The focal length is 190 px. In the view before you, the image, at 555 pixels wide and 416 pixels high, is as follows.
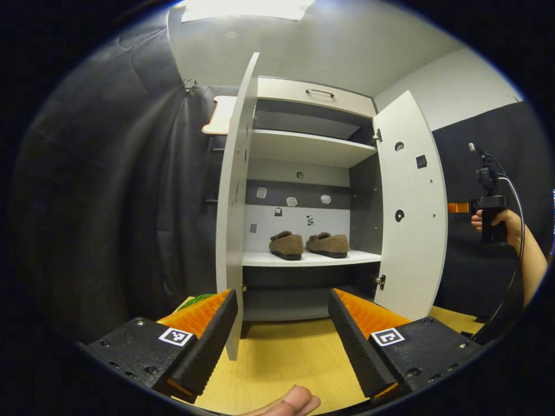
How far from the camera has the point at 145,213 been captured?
24.46 inches

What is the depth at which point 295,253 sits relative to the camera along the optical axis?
21.03 inches

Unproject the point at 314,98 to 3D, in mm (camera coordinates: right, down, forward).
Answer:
(142, -490, 597)

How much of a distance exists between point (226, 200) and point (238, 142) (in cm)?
12.6

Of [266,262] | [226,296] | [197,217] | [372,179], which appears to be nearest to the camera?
[226,296]

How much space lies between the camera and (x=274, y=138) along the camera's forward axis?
61.7 cm

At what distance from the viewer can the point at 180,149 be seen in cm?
80.6

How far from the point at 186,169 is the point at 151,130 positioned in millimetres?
288

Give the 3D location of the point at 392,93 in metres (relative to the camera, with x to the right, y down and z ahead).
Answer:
(1.540, -1.794, 1.672)

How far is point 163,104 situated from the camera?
2.076ft

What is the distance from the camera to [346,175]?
0.883 m

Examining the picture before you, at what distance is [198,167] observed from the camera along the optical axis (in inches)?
32.42

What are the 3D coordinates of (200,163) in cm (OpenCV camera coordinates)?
(-37.6, -24.9, 82.7)

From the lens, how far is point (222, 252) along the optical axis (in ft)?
0.774

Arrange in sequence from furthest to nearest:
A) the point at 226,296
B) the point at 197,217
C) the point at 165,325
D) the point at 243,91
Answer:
the point at 197,217 > the point at 243,91 > the point at 226,296 > the point at 165,325

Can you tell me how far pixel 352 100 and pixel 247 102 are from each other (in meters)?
0.563

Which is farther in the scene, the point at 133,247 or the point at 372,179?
the point at 372,179

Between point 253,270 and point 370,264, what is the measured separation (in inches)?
18.61

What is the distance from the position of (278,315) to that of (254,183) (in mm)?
615

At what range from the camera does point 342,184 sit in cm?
87.6

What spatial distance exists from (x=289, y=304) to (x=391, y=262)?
0.373m

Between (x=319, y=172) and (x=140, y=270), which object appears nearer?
(x=140, y=270)

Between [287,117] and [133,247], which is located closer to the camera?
[133,247]
